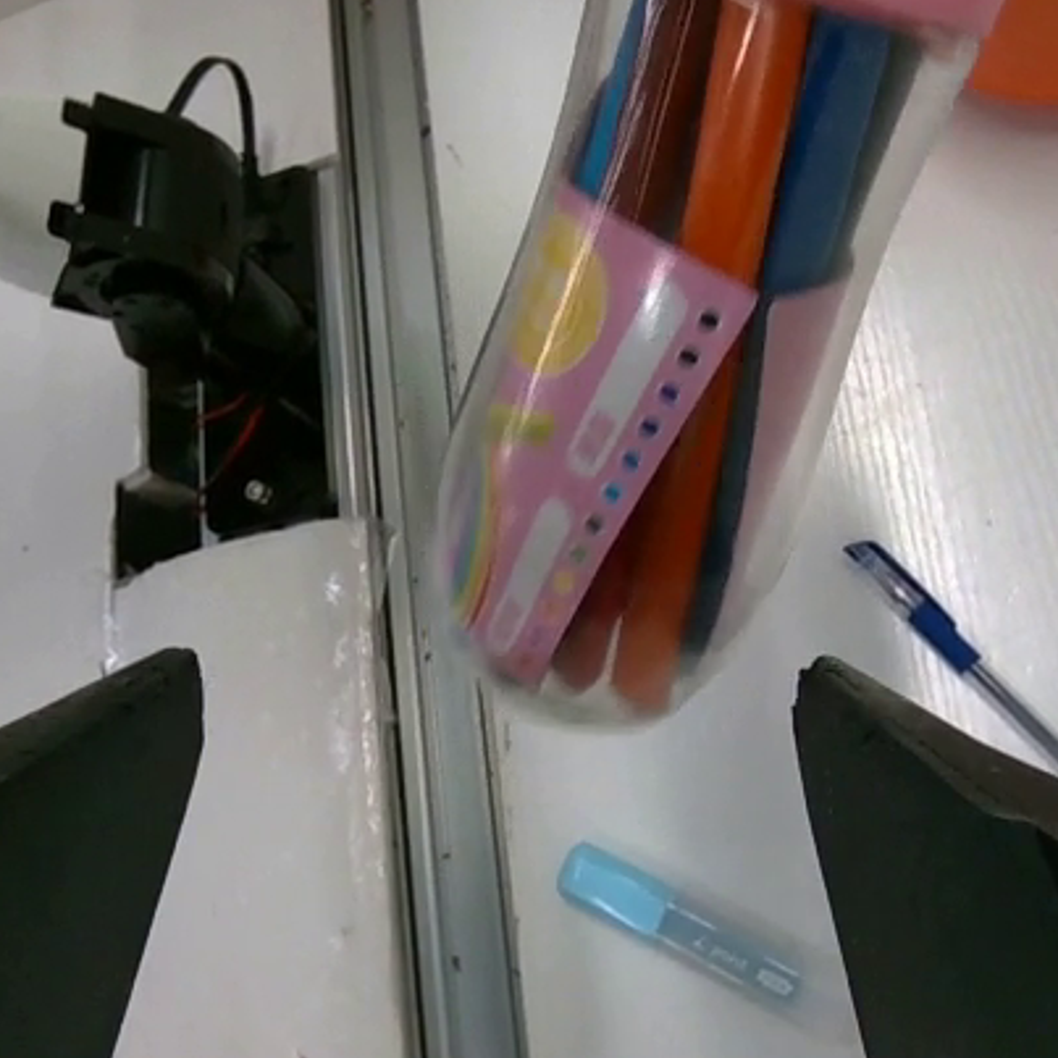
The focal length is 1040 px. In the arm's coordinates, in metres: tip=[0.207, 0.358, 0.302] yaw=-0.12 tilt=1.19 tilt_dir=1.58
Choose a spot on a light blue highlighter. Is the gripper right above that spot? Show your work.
Light blue highlighter: at (602, 886)
Going straight down, the gripper lands at: (746, 795)
Offset right in the picture ≈ -0.055 m
Offset up in the picture ≈ -0.034 m
Picture right, in the arm's axes = (cos(yaw), sin(yaw)) = (cos(-0.12), sin(-0.12)) = (0.993, -0.120)
Picture up, in the arm's axes = (-sin(yaw), cos(yaw)) = (0.120, 0.993)
Move = offset right · picture right + offset up · picture up = -0.055 · (0.993, -0.120) + (-0.034) · (0.120, 0.993) = (-0.059, -0.027) m
New position = tip + move = (0.207, 0.358) + (-0.059, -0.027) = (0.148, 0.331) m
Length of the move = √((-0.059)² + (-0.027)²) = 0.065 m
Lined up (within 0.02 m)? 0.065 ≥ 0.02, so no
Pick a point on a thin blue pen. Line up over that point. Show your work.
Thin blue pen: at (912, 602)
Going straight down, the gripper lands at: (746, 795)
Offset right in the picture ≈ 0.069 m
Offset up in the picture ≈ 0.072 m
Picture right, in the arm's axes = (cos(yaw), sin(yaw)) = (cos(-0.12), sin(-0.12)) = (0.993, -0.120)
Picture up, in the arm's axes = (-sin(yaw), cos(yaw)) = (0.120, 0.993)
Move = offset right · picture right + offset up · picture up = 0.069 · (0.993, -0.120) + 0.072 · (0.120, 0.993) = (0.077, 0.063) m
New position = tip + move = (0.207, 0.358) + (0.077, 0.063) = (0.284, 0.421) m
Length of the move = √(0.077² + 0.063²) = 0.099 m
Lined up before moving (within 0.02 m)? 0.099 ≥ 0.02, so no
